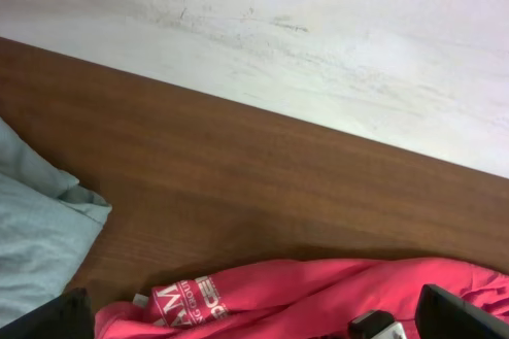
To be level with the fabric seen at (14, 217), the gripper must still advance 19.3 centimeters.
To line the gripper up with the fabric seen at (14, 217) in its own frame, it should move 22.6 centimeters to the left and 9.0 centimeters down.
